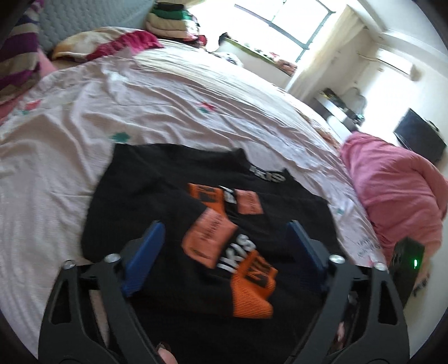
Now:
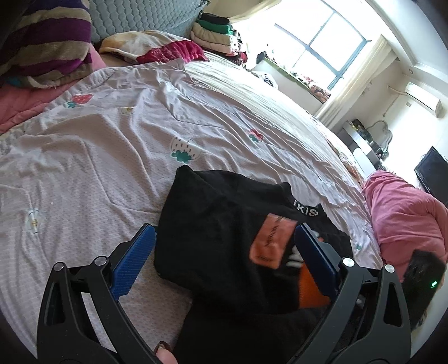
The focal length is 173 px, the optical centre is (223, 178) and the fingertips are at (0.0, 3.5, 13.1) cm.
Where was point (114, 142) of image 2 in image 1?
[56, 136]
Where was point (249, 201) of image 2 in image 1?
[191, 172]
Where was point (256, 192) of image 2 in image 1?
[200, 161]
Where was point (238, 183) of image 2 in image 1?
[178, 153]
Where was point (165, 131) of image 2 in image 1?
[105, 116]
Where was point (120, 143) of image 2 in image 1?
[61, 135]
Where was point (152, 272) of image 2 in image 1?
[80, 252]
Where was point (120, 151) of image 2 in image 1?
[62, 143]
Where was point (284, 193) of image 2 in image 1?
[236, 159]
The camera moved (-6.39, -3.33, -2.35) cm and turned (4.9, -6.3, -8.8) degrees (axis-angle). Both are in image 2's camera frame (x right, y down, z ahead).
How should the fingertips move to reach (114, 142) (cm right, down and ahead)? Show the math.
Same point in image 1: (56, 136)
Lens distortion: too large to triangulate
Estimated depth ≈ 23.0 cm
Right of the camera ≈ -17.4 cm
Down from the camera ≈ -5.8 cm
From the fingertips = (right, down, depth) − fingertips = (-17.4, -5.8, 23.0) − (0.0, 3.5, 13.1) = (-17.4, -9.3, 9.9) cm
Is that point where the fingertips would close? no
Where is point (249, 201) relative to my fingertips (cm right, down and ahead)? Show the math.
Same point in image 1: (191, 172)
Lens distortion: small
With the camera's turn undone = (191, 172) rotated by (-4.9, 6.3, 8.8) degrees = (210, 183)
Disparity in x = 210 − 249 = -39 px
Pixels from centre = 210 − 223 = -13 px
Depth = (focal length × move right − pixels from centre × move ahead) ÷ disparity = (173 × (-6.39) − (-13) × (-2.35)) ÷ (-39) = (-1105.47 − 30.55) ÷ (-39) = -1136.02 ÷ (-39) = 29.1 cm
Right of the camera = (x − centre x) × depth ÷ focal length = (249 − 223) × 29.1 ÷ 173 = 4.4 cm
Down from the camera = (y − centre y) × depth ÷ focal length = (201 − 178) × 29.1 ÷ 173 = 3.9 cm
From the fingertips = (right, down, depth) − fingertips = (4.4, 3.9, 29.1) − (0.0, 3.5, 13.1) = (4.4, 0.4, 16.0) cm
Is that point where the fingertips would close? no
